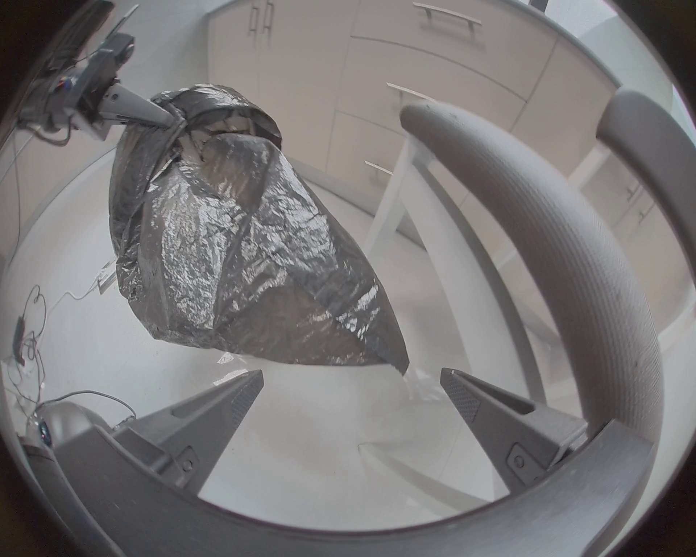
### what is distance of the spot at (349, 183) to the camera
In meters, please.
approx. 0.611 m

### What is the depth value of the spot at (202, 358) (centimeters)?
approx. 34.5 cm

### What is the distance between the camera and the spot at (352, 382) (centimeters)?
approx. 39.6 cm

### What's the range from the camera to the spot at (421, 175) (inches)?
approx. 6.1 in

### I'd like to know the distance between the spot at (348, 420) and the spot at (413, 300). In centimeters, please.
approx. 37.0 cm

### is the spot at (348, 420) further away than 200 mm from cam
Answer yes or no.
yes

